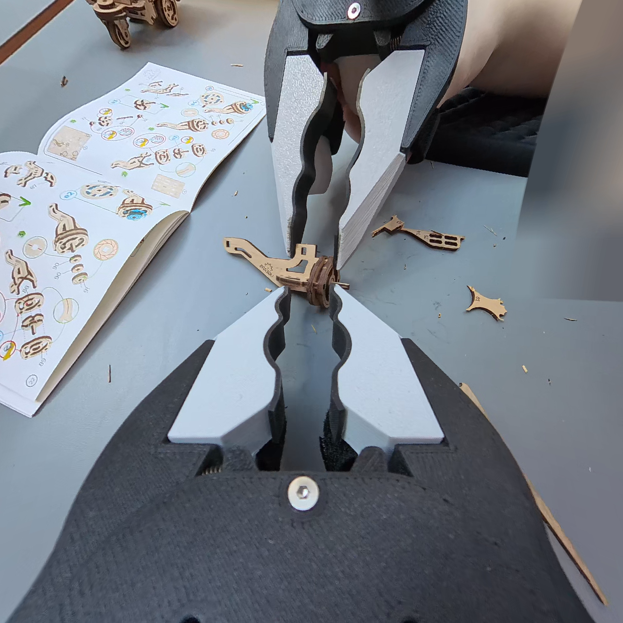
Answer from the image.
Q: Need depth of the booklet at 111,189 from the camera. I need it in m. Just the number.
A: 0.188
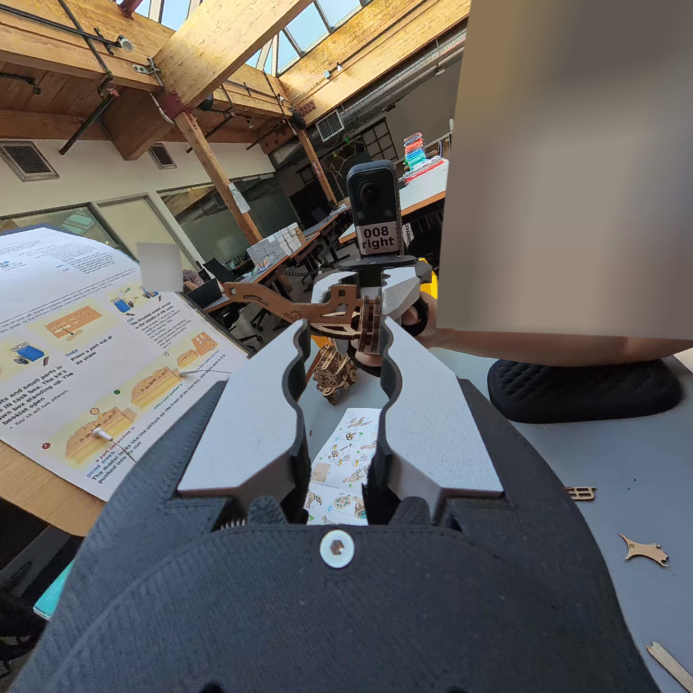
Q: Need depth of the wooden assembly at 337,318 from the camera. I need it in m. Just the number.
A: 0.154
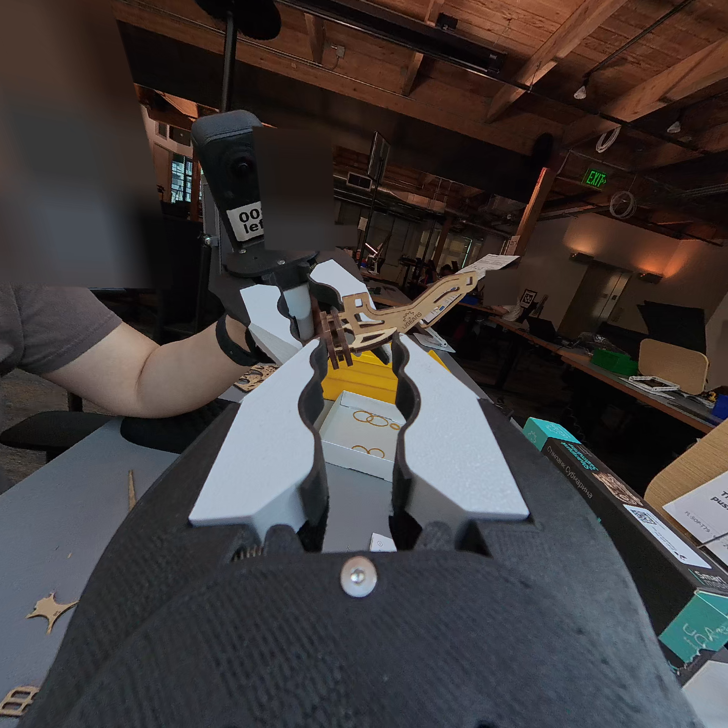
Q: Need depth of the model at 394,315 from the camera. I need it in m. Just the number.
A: 0.154
